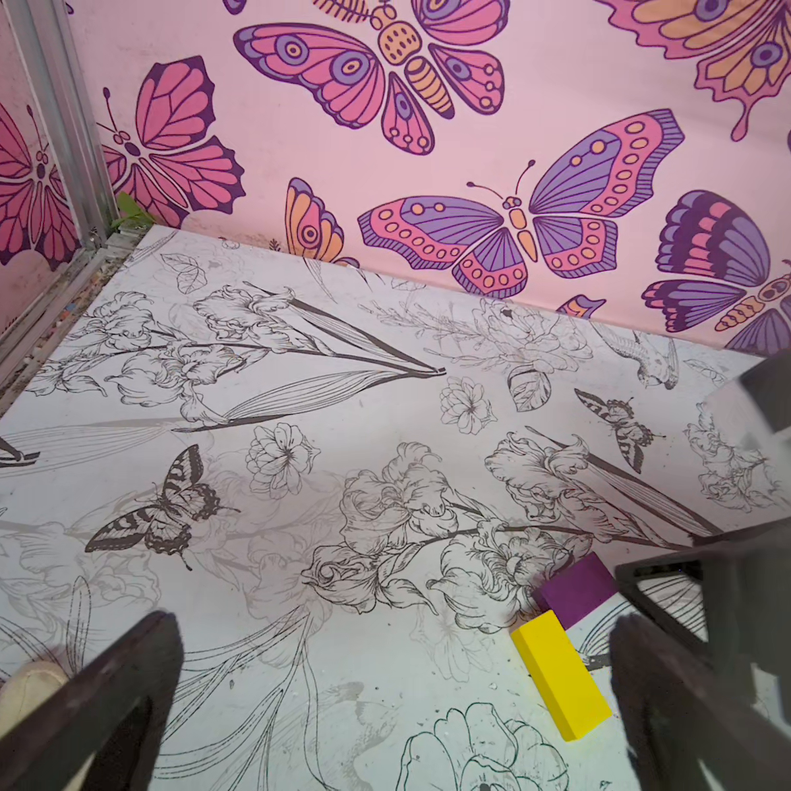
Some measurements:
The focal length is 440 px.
Input: Along the approach direction, how far must the gripper still advance to reach the purple block @ (573, 591)?
Output: roughly 156 millimeters
Input: Could you estimate how far the yellow rectangular block @ (578, 706) is from the fingertips of the gripper?
Output: roughly 240 millimeters
Input: Side offset from my fingertips to the purple block @ (573, 591)?
Output: 124 millimeters to the right
